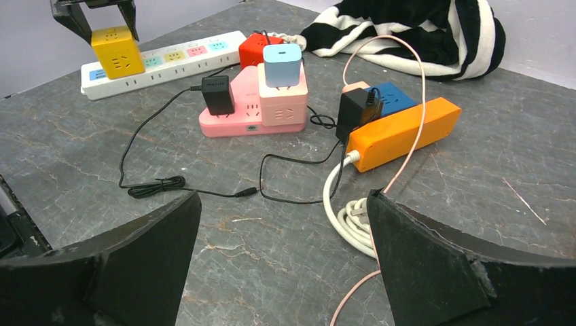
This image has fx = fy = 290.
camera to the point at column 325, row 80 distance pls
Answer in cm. The point at column 325, row 80 sits 52.5 cm from the camera.
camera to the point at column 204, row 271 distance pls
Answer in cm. The point at column 204, row 271 sits 29.3 cm from the camera.
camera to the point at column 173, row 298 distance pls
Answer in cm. The point at column 173, row 298 sits 11.4 cm from the camera.
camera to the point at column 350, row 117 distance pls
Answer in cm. The point at column 350, row 117 sits 36.0 cm from the camera.
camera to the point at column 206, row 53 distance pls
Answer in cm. The point at column 206, row 53 sits 53.4 cm from the camera.
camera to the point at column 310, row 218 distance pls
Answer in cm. The point at column 310, row 218 sits 33.3 cm from the camera.
